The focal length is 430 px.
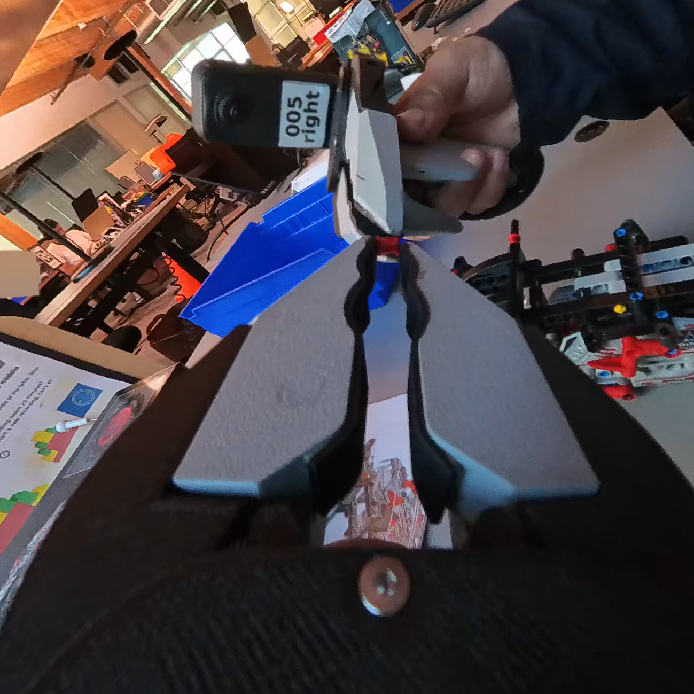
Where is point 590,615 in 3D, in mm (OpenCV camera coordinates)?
(27, 29, 50)

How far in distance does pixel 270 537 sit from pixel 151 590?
0.014 m

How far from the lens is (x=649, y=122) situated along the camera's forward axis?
0.357 m

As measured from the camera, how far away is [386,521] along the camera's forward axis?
0.306 meters

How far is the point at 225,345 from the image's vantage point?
0.094 m

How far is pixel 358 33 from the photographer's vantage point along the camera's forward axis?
72.0cm

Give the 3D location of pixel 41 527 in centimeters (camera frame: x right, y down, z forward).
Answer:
(-18.5, 10.5, 30.7)

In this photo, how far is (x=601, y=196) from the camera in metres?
0.346

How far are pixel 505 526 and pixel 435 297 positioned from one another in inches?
2.15

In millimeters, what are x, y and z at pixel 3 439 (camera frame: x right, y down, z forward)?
(-285, 70, 412)

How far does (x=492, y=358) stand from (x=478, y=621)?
0.046 m

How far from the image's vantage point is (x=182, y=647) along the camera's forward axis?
0.172 ft

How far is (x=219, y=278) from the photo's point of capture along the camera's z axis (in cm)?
64.4

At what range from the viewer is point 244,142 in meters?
0.249

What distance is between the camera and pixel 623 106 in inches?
9.21

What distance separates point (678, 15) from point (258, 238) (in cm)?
60.5
